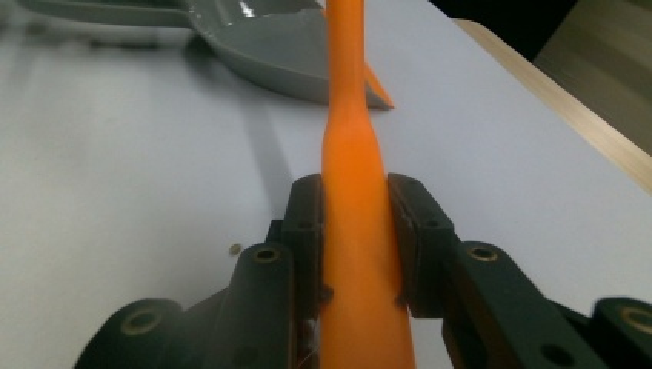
Need to know how much deeper the grey dustpan at pixel <268, 46> is than the orange hand brush at pixel <349, 154>. Reply in plain English. Answer: How much farther the grey dustpan at pixel <268, 46> is than the orange hand brush at pixel <349, 154> from the camera: 202 millimetres.
Need to know how much deeper the spot at <97, 105> is than the spot at <471, 248>. Reply in plain English. Answer: How much farther the spot at <97, 105> is than the spot at <471, 248> from the camera: 140 millimetres.
Need to know how much deeper the spot at <615, 171> is than the spot at <106, 119>. Reply in plain English. Answer: How much farther the spot at <615, 171> is than the spot at <106, 119> from the camera: 53 millimetres.
Need to know how much deeper the spot at <265, 105> is than the spot at <260, 322>. Reply in plain English. Answer: How much farther the spot at <265, 105> is than the spot at <260, 322> from the camera: 190 millimetres.
How much distance separates the camera from the spot at <614, 143>? Reply in plain English. Answer: From the lens, the spot at <614, 143> is about 326 millimetres away.
I need the actual distance from the grey dustpan at pixel <268, 46> to the spot at <260, 322>, not the on-screen one. Reply in plain English. Answer: The actual distance between the grey dustpan at pixel <268, 46> and the spot at <260, 322> is close to 286 millimetres.
